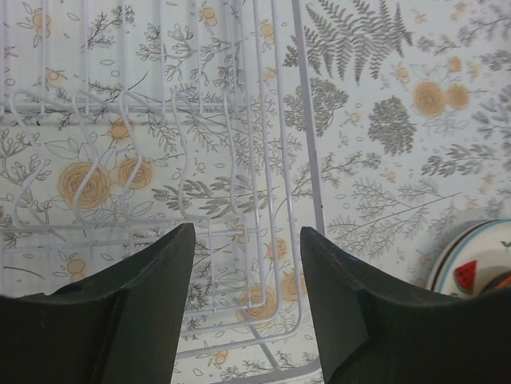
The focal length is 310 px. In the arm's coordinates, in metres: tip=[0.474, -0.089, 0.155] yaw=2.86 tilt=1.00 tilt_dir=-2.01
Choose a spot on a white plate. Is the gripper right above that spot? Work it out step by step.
White plate: pixel (487, 246)
Going straight down, the gripper lands at: (210, 229)
Error right in the image ≈ 0.291 m
Error up in the image ≈ -0.016 m
Image right, in the arm's axes = (cos(yaw), sin(yaw)) = (cos(2.86), sin(2.86)) = (-0.961, 0.278)
Image up, in the arm's axes = (-sin(yaw), cos(yaw)) = (-0.278, -0.961)
Move = error right × image right + error up × image up = 0.291 × (-0.961, 0.278) + (-0.016) × (-0.278, -0.961) = (-0.275, 0.096) m
Goal = tip + move = (0.474, -0.089) + (-0.275, 0.096) = (0.199, 0.007) m
Distance to move = √((-0.275)² + 0.096²) = 0.291 m
Lined up (within 0.02 m)? 0.291 ≥ 0.02, so no
